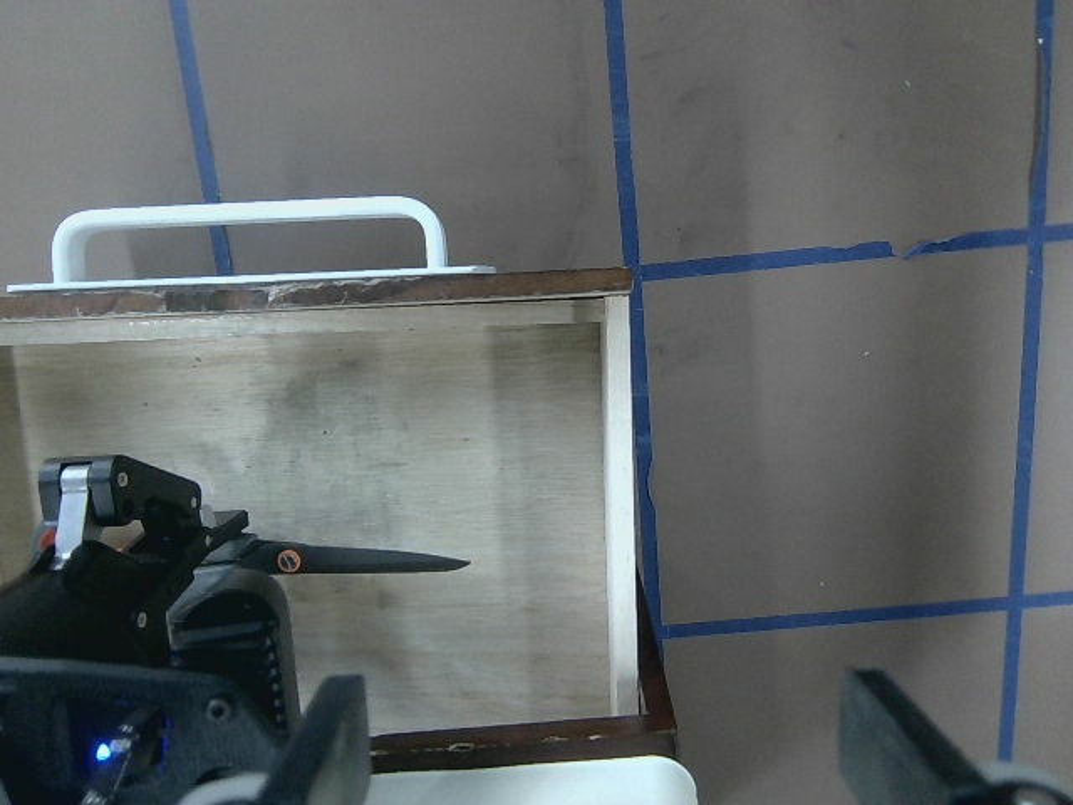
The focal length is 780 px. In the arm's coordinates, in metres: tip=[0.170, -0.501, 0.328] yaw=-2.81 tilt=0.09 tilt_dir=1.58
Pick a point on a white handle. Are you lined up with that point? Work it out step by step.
White handle: pixel (84, 225)
Where the gripper would land: (579, 442)
Error right in the picture ≈ -0.210 m
Error up in the picture ≈ 0.104 m
Picture right, in the arm's axes = (cos(yaw), sin(yaw)) = (cos(-2.81), sin(-2.81)) = (-0.946, -0.326)
Picture up, in the arm's axes = (-sin(yaw), cos(yaw)) = (0.326, -0.946)
Move = error right × picture right + error up × picture up = -0.210 × (-0.946, -0.326) + 0.104 × (0.326, -0.946) = (0.233, -0.030) m
New position = tip + move = (0.170, -0.501) + (0.233, -0.030) = (0.403, -0.531) m
Distance to move = √(0.233² + (-0.030)²) = 0.235 m
Lined up (within 0.02 m)? 0.235 ≥ 0.02, so no
